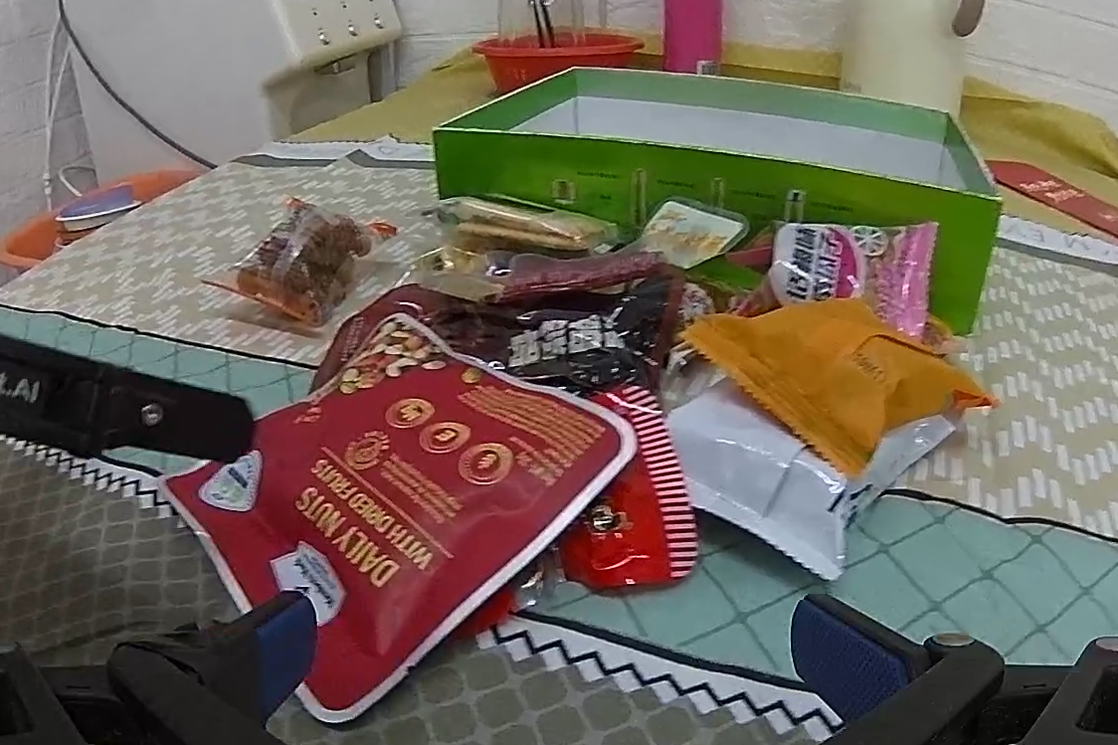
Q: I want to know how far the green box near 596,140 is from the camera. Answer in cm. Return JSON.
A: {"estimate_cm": 33.2}
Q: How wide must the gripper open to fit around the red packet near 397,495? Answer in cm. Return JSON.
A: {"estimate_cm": 11.1}
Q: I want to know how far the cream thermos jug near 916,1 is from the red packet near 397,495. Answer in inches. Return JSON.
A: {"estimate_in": 26.6}
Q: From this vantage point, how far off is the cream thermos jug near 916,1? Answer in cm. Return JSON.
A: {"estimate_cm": 57.0}
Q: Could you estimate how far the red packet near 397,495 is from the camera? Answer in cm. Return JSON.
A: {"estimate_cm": 20.8}
